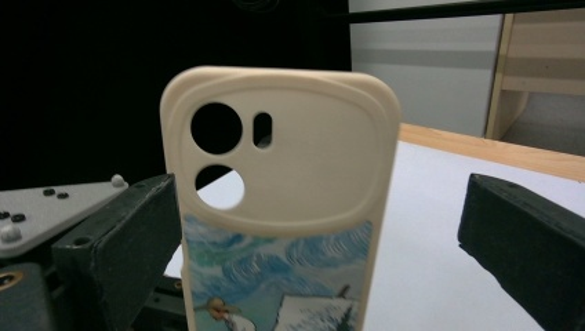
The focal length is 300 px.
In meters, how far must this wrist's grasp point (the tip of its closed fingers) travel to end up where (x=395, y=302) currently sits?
0.200

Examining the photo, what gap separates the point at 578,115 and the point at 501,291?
192.3 centimetres

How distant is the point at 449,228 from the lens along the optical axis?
12.45 inches

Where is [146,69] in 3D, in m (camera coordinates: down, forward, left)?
(-0.345, 1.078, 0.524)

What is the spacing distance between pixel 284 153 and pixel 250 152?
0.040 ft

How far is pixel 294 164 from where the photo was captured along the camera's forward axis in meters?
0.107

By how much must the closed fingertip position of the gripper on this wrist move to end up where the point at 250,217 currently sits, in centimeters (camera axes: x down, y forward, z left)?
(1.3, 0.2, 2.5)

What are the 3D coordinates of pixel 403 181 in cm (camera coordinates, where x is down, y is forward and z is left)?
(2.2, 39.8, -14.9)

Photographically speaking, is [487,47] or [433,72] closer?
[487,47]

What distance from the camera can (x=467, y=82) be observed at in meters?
1.337

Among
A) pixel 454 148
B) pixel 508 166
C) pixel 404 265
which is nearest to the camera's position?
pixel 404 265

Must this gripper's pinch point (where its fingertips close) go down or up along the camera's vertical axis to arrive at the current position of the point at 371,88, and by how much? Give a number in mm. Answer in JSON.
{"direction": "up", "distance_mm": 31}

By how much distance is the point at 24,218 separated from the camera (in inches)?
4.81

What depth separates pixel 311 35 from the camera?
4.760 ft

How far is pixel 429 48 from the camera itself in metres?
1.379

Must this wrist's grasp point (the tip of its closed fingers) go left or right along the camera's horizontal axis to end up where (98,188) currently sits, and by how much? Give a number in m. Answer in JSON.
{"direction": "left", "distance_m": 0.102}

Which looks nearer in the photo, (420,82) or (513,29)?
(513,29)

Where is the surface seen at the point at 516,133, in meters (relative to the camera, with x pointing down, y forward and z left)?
(-0.166, 1.547, -1.171)

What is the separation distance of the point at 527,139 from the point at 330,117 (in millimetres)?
1813

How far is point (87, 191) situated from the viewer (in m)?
0.140

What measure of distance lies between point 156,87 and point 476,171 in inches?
42.88

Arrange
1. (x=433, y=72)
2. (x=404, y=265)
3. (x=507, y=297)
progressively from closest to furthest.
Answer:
(x=507, y=297), (x=404, y=265), (x=433, y=72)

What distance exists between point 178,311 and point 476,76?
4.932 ft

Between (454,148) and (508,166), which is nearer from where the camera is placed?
(508,166)

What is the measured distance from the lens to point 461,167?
1.306ft

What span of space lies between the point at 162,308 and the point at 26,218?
83 mm

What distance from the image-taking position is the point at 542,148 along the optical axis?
1405mm
